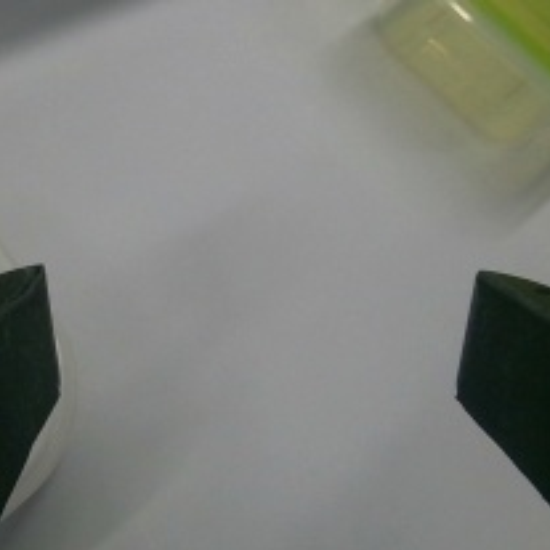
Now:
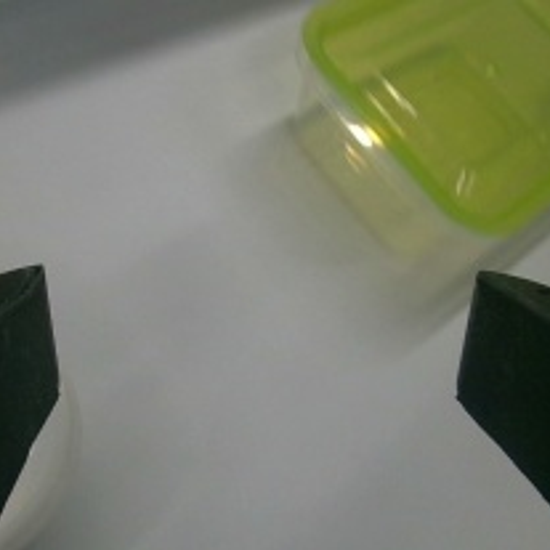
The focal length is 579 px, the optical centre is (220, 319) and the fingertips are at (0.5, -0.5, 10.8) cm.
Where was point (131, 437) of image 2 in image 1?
[141, 394]
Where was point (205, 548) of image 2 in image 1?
[217, 504]
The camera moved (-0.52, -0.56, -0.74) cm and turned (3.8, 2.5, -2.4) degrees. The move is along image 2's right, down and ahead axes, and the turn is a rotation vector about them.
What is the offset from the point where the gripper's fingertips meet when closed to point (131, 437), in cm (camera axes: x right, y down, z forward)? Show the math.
Same point in image 1: (141, 394)
Lens distortion: small
With the camera's turn undone = (141, 394) rotated by (-3.8, -2.5, 2.4) degrees = (110, 430)
Disparity in x = 110 - 131 = -21 px
Pixels from centre = 110 - 220 = -110 px
Depth = (focal length * move right - pixels from centre * move ahead) / disparity = (579 * (-0.52) - (-110) * (-0.74)) / (-21) = (-301.08 - 81.4) / (-21) = -382.48 / (-21) = 18.2 cm
Right of the camera = (x - centre x) * depth / focal length = (131 - 220) * 18.2 / 579 = -2.8 cm
Down from the camera = (y - centre y) * depth / focal length = (437 - 319) * 18.2 / 579 = 3.7 cm
Offset = (right, down, depth) - fingertips = (-2.8, 3.7, 18.2) - (0.5, -0.5, 10.8) = (-3.3, 4.2, 7.4) cm
Would closing now pinch that exact spot? no
